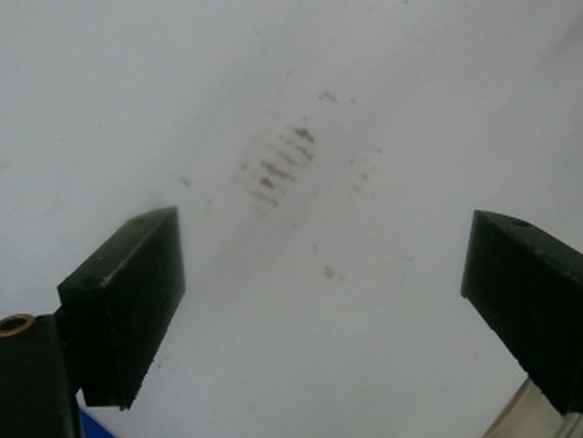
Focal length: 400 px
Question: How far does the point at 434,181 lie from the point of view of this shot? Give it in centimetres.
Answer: I'd estimate 29.2 centimetres.

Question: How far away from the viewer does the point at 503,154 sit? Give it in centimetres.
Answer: Its depth is about 29.2 centimetres.

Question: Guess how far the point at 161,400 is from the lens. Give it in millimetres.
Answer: Close to 292 millimetres.

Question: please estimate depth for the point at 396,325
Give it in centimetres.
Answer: About 29.0 centimetres from the camera.

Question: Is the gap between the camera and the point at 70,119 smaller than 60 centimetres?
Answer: Yes

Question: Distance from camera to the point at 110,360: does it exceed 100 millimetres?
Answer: No

